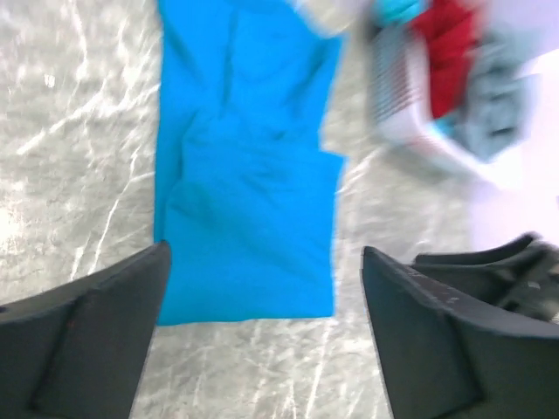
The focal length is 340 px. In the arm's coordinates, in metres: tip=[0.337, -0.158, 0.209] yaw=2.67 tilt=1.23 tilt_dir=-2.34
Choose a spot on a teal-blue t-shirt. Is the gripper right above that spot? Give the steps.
Teal-blue t-shirt: at (245, 192)
Where the gripper would land: (129, 271)
Error right in the image ≈ 0.101 m
Error up in the image ≈ 0.086 m
Image right, in the arm's axes = (cos(yaw), sin(yaw)) = (cos(2.67), sin(2.67)) = (-0.891, 0.454)
Image up, in the arm's axes = (-sin(yaw), cos(yaw)) = (-0.454, -0.891)
Move = error right * image right + error up * image up = 0.101 * (-0.891, 0.454) + 0.086 * (-0.454, -0.891) = (-0.129, -0.031) m
Goal = tip + move = (0.337, -0.158) + (-0.129, -0.031) = (0.208, -0.189) m
Length of the move = sqrt((-0.129)^2 + (-0.031)^2) = 0.133 m
Lined up (within 0.02 m)? 0.133 >= 0.02, so no
